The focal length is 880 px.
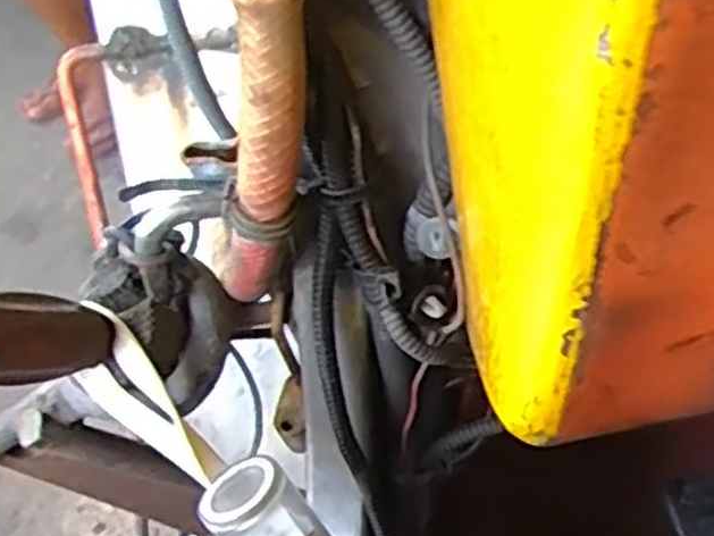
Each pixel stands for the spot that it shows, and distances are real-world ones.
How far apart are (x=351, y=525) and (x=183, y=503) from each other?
119mm

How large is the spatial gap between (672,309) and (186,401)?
0.20 m

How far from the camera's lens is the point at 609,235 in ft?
0.48

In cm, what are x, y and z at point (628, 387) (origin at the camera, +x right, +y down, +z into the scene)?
(6.3, 2.8, 20.1)

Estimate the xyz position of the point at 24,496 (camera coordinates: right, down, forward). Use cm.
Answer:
(-51.8, 35.7, 140.6)

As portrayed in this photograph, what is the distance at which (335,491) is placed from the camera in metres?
0.38

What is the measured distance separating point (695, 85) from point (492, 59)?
5.54 inches

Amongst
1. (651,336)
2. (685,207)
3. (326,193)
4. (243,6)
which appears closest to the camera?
(685,207)

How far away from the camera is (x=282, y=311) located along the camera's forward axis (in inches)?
13.69

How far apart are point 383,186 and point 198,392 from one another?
0.10 metres

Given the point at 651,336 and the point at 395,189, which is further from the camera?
the point at 395,189

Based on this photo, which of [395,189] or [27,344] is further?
[395,189]

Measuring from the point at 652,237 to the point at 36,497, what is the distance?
1421 millimetres

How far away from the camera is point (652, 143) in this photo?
0.13 meters

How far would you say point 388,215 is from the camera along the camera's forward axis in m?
0.30

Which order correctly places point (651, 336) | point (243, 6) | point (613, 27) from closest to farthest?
1. point (613, 27)
2. point (651, 336)
3. point (243, 6)

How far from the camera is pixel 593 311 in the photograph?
6.59 inches

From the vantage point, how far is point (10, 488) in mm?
1400

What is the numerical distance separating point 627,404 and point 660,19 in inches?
4.77

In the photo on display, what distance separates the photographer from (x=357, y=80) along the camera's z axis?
0.932ft

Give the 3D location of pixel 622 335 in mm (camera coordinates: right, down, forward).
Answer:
(54, 14, 178)

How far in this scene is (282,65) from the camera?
0.786 feet

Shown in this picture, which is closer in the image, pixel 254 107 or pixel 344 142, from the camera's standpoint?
pixel 254 107
